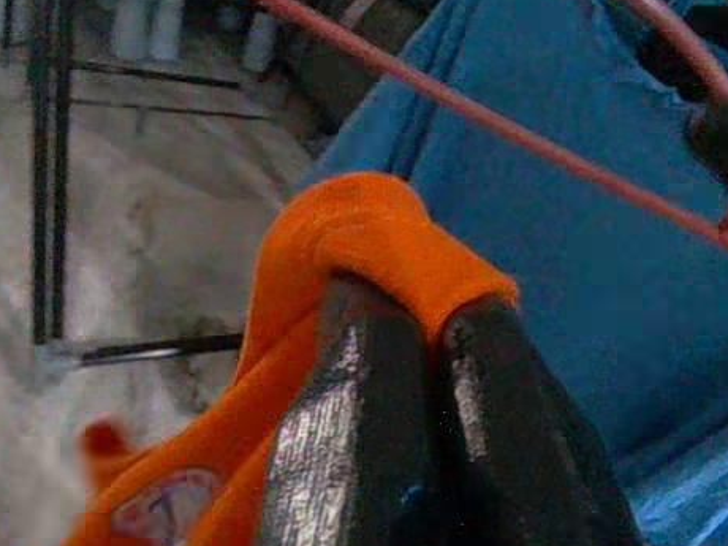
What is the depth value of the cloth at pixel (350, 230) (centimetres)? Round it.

9 cm

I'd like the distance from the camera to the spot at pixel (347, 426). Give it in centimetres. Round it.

6 cm

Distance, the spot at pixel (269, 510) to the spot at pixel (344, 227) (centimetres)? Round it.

4 cm

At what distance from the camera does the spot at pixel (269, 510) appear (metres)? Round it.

0.06 m

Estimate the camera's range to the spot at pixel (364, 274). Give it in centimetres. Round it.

9 cm

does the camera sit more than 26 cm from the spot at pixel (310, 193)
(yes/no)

no

